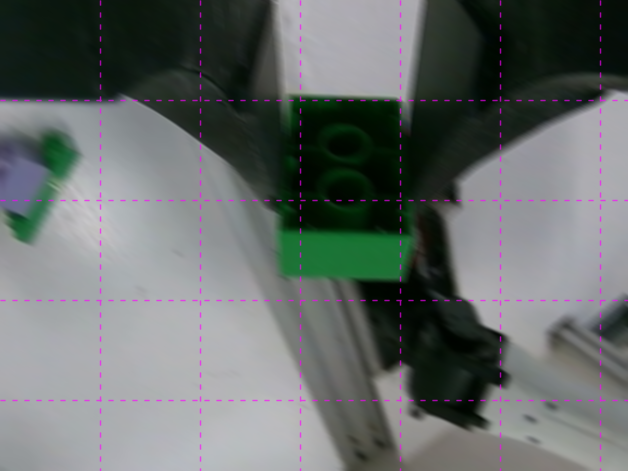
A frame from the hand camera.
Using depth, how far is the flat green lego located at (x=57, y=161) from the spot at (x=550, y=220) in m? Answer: 0.541 m
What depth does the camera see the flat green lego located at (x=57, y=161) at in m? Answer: 0.316 m
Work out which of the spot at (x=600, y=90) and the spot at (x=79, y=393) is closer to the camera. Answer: The spot at (x=600, y=90)
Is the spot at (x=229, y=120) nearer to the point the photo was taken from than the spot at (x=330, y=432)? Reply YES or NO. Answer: YES
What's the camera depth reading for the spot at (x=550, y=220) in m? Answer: 0.646 m
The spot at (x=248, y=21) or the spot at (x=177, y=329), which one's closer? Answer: The spot at (x=248, y=21)
